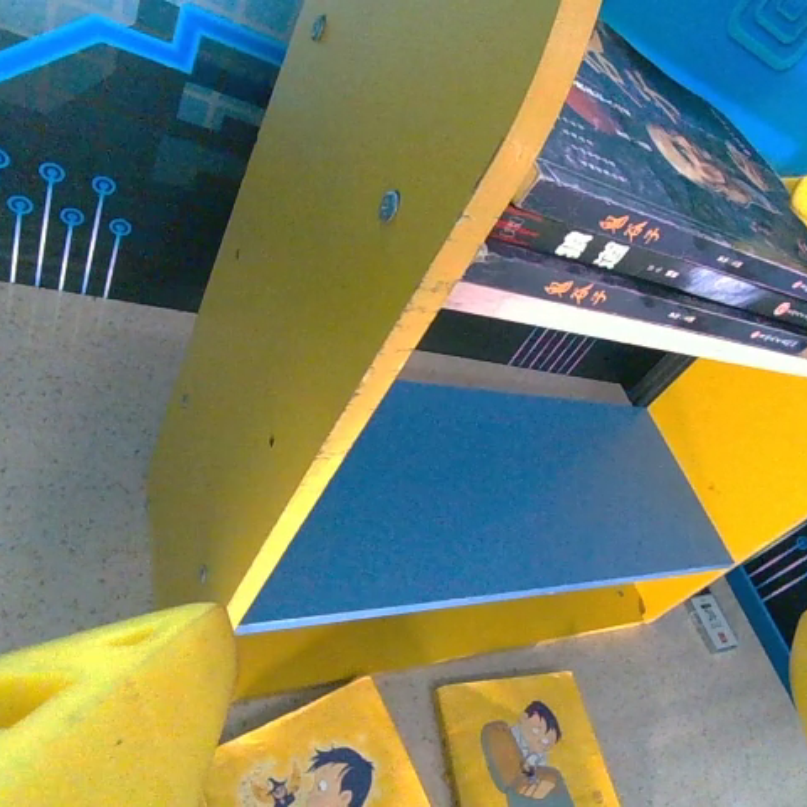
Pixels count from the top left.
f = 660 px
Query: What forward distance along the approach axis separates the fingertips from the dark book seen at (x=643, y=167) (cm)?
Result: 18.8 centimeters.
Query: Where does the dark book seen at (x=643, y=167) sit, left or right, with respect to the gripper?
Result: Right.
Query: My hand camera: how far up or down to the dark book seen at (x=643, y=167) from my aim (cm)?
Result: Up by 4.1 centimeters.
